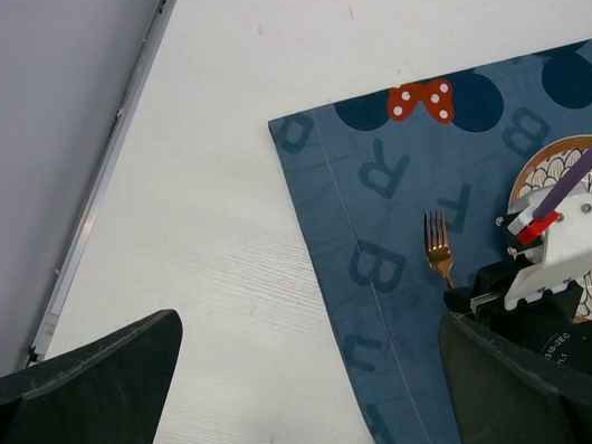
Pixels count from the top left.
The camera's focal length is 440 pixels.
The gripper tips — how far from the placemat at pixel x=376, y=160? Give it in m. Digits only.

0.348

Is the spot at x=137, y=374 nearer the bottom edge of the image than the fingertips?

yes

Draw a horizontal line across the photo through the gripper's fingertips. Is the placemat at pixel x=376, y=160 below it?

no

